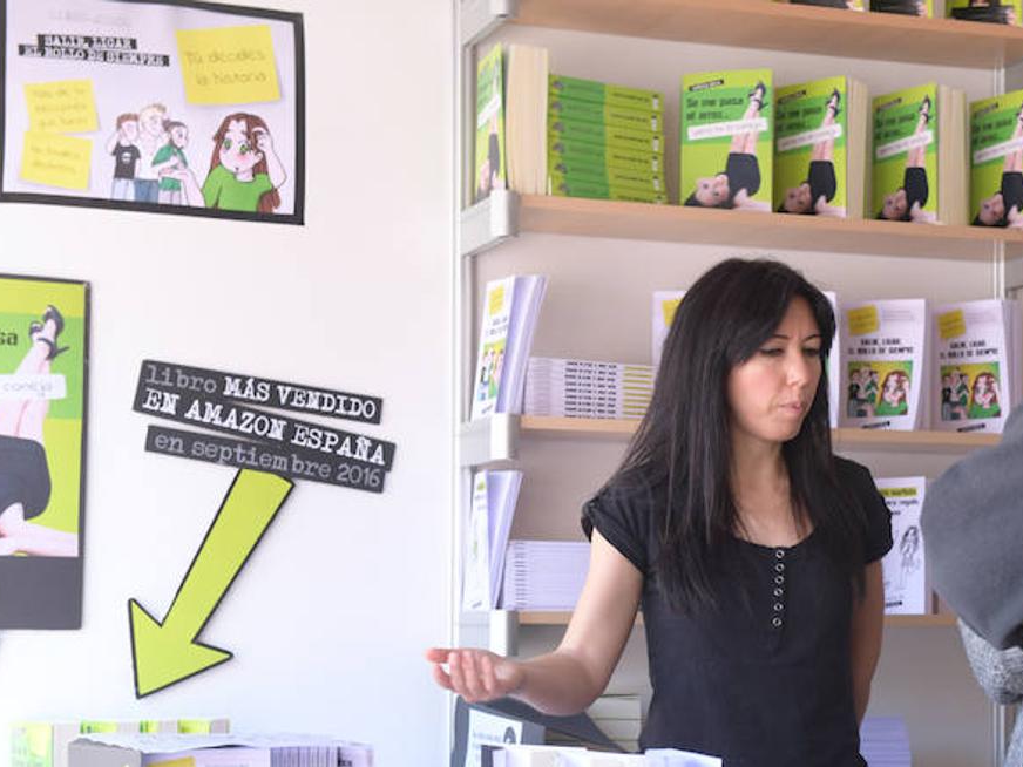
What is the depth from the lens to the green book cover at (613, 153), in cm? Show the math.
Edges: (548, 153), (665, 153)
True size parallel to the image plane ≈ 22.3 cm
Size in pixels = 665 - 548 = 117 px
Focal length ≈ 1740 px
Distance = focal length · true size / size in pixels = 1740 · 22.3 / 117 = 331.6 cm
